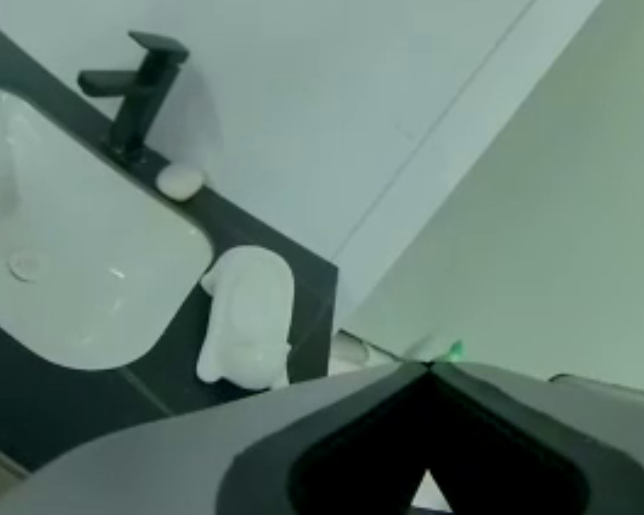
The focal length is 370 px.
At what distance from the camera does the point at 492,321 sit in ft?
2.995

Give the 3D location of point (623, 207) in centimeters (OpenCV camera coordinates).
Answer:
(75.0, -10.1, 71.7)

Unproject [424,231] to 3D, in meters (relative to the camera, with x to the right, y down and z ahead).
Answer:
(0.225, -0.054, 0.796)

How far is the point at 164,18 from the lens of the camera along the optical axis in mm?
487

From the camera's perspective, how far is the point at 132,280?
1.331 feet

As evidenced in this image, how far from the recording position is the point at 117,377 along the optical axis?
315 millimetres

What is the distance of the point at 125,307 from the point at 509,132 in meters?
0.719

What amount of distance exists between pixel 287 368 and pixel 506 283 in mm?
649

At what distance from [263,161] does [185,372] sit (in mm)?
346

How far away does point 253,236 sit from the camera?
0.593 meters

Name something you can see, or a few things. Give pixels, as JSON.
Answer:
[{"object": "dish", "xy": [251, 314]}]

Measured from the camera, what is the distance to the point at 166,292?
1.377 ft

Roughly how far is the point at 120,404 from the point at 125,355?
0.158ft

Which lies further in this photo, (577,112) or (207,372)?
(577,112)

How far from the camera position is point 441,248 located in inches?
32.09

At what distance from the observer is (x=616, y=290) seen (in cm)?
84.4

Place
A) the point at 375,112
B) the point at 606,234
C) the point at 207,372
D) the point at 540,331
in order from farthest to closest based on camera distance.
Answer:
the point at 540,331 > the point at 606,234 > the point at 375,112 > the point at 207,372

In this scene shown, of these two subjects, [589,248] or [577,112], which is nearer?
[577,112]
